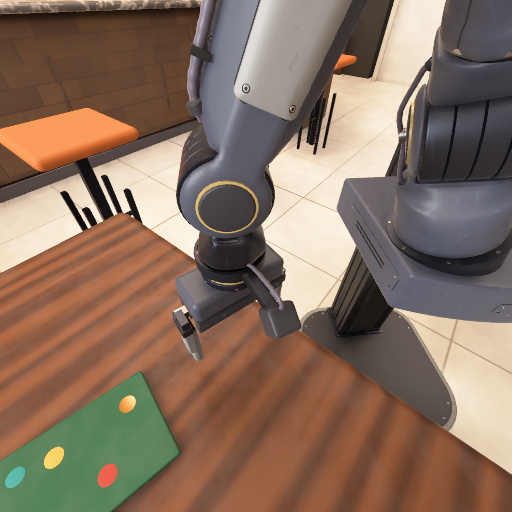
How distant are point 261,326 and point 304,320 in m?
0.67

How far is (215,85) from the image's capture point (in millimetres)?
137

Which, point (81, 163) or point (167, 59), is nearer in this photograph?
point (81, 163)

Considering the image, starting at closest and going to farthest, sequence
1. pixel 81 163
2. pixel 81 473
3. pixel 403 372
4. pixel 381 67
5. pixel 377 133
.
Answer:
pixel 81 473 → pixel 403 372 → pixel 81 163 → pixel 377 133 → pixel 381 67

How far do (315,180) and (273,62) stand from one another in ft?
7.58

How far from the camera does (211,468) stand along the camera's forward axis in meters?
0.30

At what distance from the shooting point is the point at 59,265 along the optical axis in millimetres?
502

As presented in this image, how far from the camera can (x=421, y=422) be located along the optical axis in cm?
33.3

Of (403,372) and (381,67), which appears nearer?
(403,372)

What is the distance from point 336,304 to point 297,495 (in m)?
0.78

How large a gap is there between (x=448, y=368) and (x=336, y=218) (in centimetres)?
111.8

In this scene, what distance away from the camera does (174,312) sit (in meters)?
0.28

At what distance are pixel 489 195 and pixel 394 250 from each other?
126 mm

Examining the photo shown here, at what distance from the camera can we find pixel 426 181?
1.021ft

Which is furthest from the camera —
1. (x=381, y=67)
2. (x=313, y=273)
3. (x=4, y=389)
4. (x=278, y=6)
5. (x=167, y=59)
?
(x=381, y=67)

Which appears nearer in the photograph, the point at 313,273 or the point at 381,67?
the point at 313,273

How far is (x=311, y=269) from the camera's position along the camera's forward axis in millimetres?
1576

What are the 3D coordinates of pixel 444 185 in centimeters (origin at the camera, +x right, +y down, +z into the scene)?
(22.3, -8.3, 30.9)

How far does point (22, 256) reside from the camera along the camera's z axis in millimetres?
1597

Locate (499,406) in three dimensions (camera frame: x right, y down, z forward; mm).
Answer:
(1001, 619, 1077)

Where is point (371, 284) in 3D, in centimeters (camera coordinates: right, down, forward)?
(34.8, 8.6, 78.9)

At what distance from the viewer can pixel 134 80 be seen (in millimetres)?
2339

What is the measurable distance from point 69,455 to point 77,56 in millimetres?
2640
